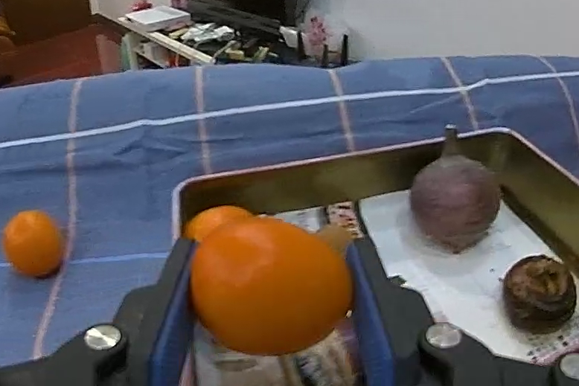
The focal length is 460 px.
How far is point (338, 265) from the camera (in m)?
0.103
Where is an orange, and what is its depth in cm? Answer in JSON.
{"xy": [271, 286], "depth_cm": 9.3}
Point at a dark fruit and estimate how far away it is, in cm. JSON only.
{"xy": [453, 193], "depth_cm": 21.2}
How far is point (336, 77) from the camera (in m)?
0.301
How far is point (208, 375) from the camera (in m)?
0.172
